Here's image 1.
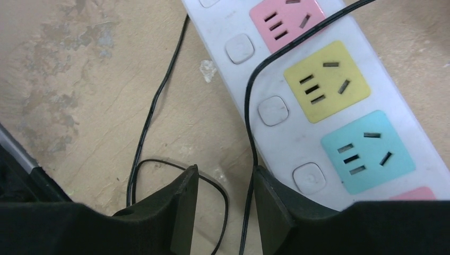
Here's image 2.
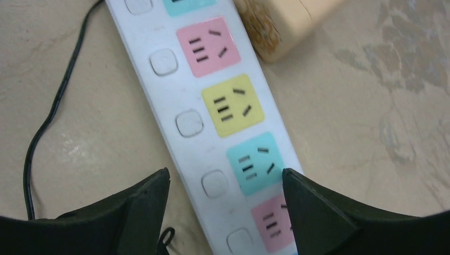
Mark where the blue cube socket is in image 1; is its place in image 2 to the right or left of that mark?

Left.

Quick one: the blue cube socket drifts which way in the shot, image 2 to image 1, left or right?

Right.

